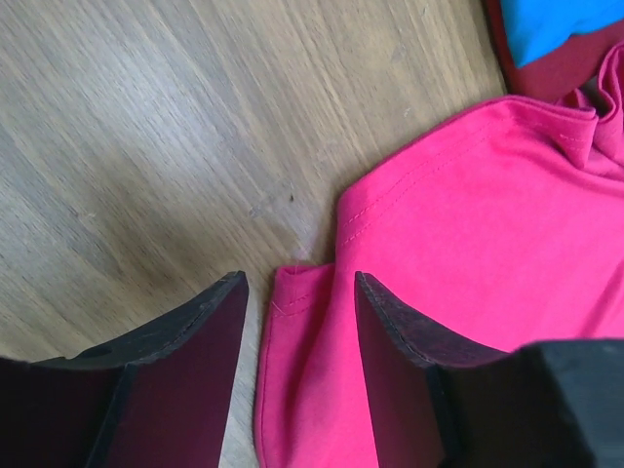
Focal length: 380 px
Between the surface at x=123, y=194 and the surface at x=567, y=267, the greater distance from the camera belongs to the surface at x=567, y=267.
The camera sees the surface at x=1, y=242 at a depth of 12.6 cm.
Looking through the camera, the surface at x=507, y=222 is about 22.9 cm away.
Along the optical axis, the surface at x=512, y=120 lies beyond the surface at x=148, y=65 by 7.4 cm.
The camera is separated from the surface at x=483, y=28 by 20.0 cm.
